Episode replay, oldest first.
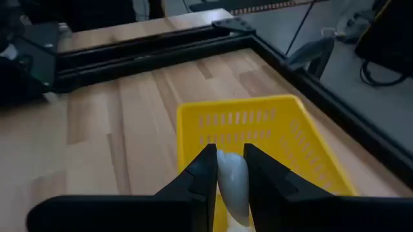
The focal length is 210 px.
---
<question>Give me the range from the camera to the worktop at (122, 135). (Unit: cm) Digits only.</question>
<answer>23.6</answer>
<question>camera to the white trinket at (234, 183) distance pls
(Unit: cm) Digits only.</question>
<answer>8.8</answer>
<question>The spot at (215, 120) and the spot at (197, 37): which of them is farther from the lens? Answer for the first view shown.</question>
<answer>spot at (197, 37)</answer>
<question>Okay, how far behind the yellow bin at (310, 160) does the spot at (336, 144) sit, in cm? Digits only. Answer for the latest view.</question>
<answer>5.3</answer>
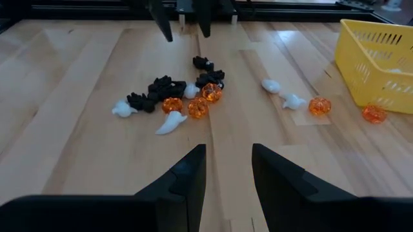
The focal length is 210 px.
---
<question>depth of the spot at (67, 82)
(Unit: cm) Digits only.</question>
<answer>26.1</answer>
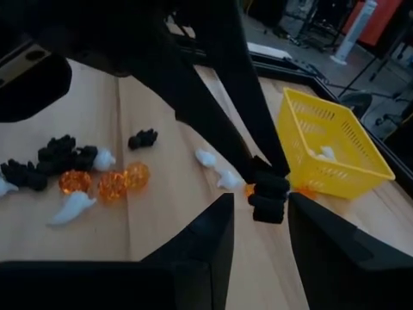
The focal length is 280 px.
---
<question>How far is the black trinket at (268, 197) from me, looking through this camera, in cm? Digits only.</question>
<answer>9.0</answer>
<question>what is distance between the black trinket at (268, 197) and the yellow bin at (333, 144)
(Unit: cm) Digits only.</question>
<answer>35.7</answer>
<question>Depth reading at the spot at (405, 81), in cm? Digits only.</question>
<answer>360.5</answer>
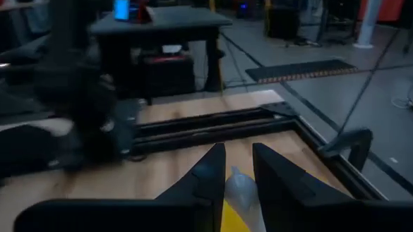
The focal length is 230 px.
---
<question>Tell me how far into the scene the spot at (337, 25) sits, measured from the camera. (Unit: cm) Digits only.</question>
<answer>379.7</answer>
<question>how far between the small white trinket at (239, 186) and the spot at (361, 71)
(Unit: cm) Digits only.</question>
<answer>321.6</answer>
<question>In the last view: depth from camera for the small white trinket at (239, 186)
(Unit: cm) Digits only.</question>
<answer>10.7</answer>
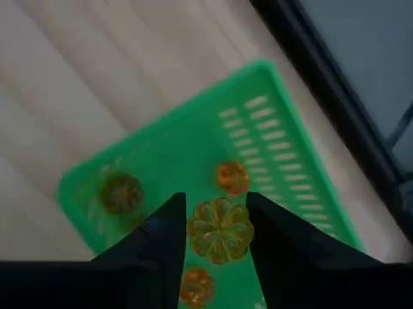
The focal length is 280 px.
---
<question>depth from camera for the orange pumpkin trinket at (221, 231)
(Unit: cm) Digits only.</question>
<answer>8.9</answer>
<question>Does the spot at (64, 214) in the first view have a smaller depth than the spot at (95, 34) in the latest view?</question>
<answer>Yep</answer>
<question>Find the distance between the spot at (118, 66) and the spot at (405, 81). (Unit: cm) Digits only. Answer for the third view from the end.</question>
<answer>459.6</answer>
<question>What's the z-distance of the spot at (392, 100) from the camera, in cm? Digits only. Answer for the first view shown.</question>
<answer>147.7</answer>
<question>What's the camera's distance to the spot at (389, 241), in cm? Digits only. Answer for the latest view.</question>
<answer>26.0</answer>
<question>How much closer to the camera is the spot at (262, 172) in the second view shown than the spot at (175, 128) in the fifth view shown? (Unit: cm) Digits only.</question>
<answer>7.8</answer>
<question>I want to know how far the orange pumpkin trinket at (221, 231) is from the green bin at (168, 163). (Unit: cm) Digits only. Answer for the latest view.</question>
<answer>8.5</answer>
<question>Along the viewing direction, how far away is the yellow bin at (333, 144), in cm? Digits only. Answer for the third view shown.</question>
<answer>40.3</answer>
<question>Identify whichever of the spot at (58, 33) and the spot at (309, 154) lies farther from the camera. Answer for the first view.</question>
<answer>spot at (58, 33)</answer>
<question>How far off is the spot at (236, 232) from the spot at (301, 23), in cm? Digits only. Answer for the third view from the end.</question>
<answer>458.9</answer>
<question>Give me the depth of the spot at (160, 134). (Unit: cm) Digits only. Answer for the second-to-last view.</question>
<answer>42.9</answer>
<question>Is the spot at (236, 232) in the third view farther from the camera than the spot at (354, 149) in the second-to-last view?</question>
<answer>Nope</answer>
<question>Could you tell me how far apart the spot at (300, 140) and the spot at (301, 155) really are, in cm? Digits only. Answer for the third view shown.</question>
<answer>1.6</answer>
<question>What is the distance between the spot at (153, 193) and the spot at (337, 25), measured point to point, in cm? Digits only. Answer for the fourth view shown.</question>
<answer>449.5</answer>
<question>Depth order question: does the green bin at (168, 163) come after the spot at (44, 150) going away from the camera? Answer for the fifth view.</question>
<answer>Yep</answer>
